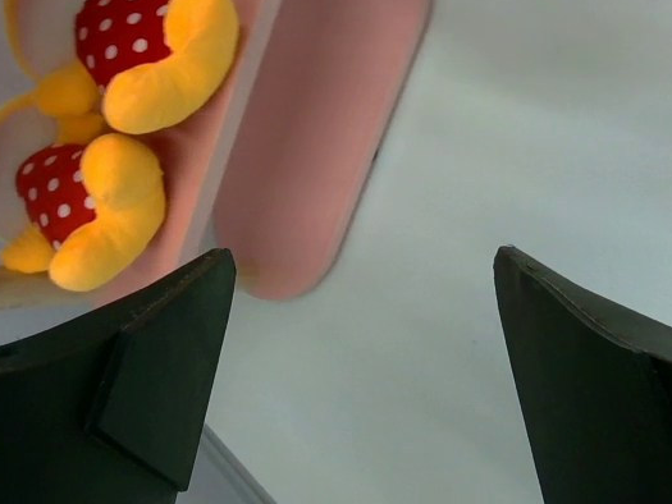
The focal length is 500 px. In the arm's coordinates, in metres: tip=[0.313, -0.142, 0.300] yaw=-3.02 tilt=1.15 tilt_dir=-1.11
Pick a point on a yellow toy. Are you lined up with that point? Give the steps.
Yellow toy: pixel (123, 40)
Going straight down, the gripper lands at: (591, 273)
Offset right in the picture ≈ -0.176 m
Offset up in the picture ≈ 0.130 m
Picture right, in the arm's axes = (cos(yaw), sin(yaw)) = (cos(-3.02), sin(-3.02)) = (-0.993, -0.121)
Picture up, in the arm's axes = (-sin(yaw), cos(yaw)) = (0.121, -0.993)
Move = offset right · picture right + offset up · picture up = -0.176 · (-0.993, -0.121) + 0.130 · (0.121, -0.993) = (0.190, -0.108) m
New position = tip + move = (0.313, -0.142) + (0.190, -0.108) = (0.503, -0.250) m
Length of the move = √(0.190² + (-0.108)²) = 0.219 m
Lined up (within 0.02 m)? 0.219 ≥ 0.02, so no
